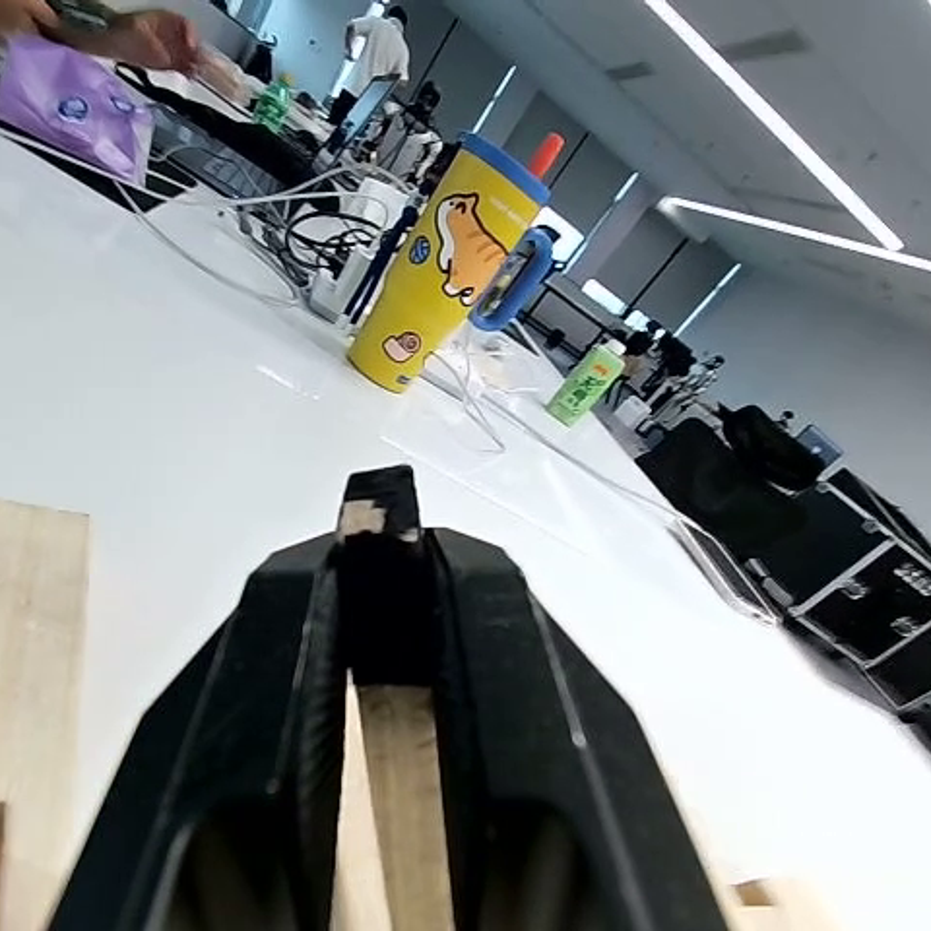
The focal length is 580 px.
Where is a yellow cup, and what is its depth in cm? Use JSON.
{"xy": [487, 202], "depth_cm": 47.2}
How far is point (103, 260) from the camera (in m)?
0.40
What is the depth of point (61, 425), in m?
0.24
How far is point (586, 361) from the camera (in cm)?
89.3
